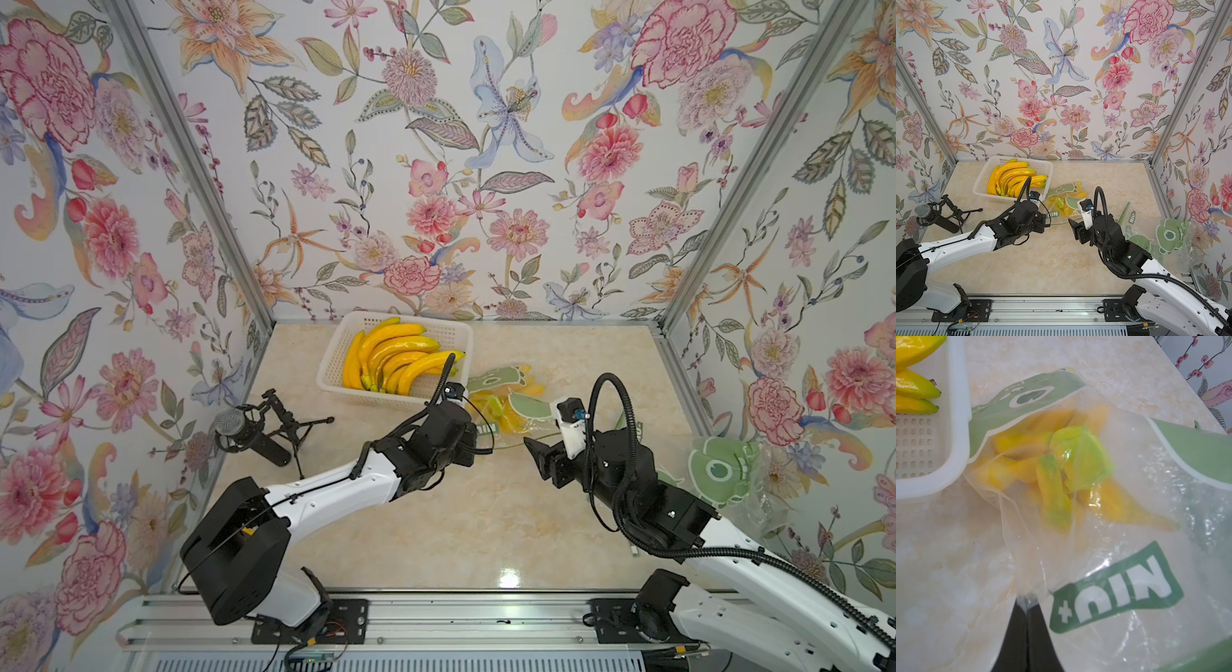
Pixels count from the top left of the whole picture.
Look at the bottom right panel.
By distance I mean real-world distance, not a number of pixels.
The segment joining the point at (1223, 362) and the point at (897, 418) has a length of 70.8 centimetres.
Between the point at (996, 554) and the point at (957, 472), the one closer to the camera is the point at (957, 472).
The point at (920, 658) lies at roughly 15.5 centimetres from the camera.
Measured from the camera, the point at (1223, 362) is 53.1 centimetres away.
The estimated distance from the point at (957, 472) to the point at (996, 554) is 11.7 centimetres.
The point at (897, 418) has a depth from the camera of 20.9 centimetres.
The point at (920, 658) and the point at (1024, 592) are 11.0 centimetres apart.
